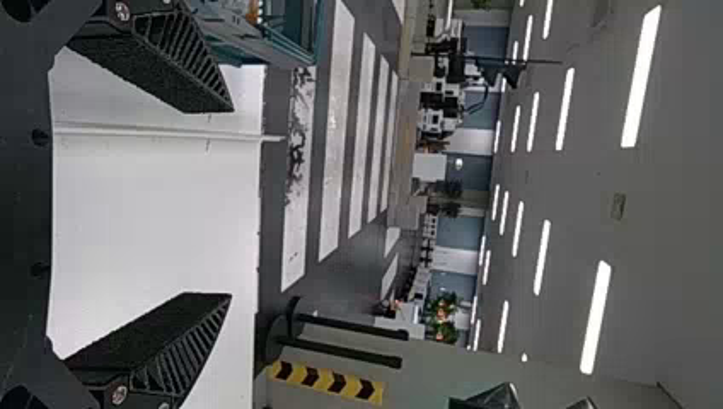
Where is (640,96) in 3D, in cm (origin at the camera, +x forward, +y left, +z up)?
(335.7, -255.3, 97.9)

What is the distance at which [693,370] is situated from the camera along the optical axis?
2.317 m

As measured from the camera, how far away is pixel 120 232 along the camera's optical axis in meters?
0.374

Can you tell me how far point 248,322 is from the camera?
65.0 centimetres

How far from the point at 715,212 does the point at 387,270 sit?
5.783m

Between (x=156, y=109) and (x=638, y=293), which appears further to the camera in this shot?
(x=638, y=293)

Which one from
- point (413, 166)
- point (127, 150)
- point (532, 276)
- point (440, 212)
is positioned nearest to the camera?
point (127, 150)

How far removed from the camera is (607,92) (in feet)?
13.627

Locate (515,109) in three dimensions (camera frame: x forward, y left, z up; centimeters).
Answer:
(1024.5, -428.3, 258.8)

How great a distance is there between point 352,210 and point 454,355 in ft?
6.320

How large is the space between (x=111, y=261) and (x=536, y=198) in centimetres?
750.8

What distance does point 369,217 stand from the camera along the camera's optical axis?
5156mm

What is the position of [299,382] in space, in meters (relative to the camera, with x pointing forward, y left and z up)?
(2.461, 0.417, -1.205)

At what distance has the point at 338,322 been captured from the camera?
9.193 feet

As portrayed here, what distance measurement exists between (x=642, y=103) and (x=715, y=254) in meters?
1.688

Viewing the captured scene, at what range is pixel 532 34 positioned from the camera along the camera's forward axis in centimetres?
893.3

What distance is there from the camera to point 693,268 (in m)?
2.419

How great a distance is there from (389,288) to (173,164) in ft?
26.512

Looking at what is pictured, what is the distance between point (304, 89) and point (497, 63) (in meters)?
4.422

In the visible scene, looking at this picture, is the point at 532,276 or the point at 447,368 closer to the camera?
the point at 447,368

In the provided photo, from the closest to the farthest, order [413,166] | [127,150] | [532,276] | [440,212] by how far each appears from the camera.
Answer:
1. [127,150]
2. [532,276]
3. [413,166]
4. [440,212]

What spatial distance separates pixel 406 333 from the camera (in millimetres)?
2718

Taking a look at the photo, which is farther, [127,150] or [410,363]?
[410,363]
